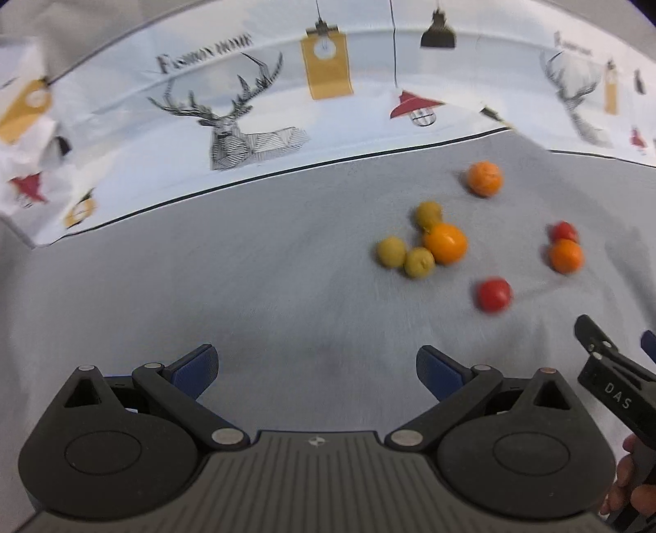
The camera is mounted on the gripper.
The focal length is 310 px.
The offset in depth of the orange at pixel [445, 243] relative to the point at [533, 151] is -5 centimetres.
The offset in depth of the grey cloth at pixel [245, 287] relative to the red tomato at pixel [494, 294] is 4 centimetres.
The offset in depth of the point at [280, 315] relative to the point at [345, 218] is -4 centimetres.
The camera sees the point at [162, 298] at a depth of 26 centimetres.
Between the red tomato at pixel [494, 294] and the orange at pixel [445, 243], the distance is 6 centimetres.
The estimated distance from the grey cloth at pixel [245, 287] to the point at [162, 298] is 8 centimetres.
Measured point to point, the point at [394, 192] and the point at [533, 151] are 20 centimetres apart.
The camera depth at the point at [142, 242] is 29 centimetres.
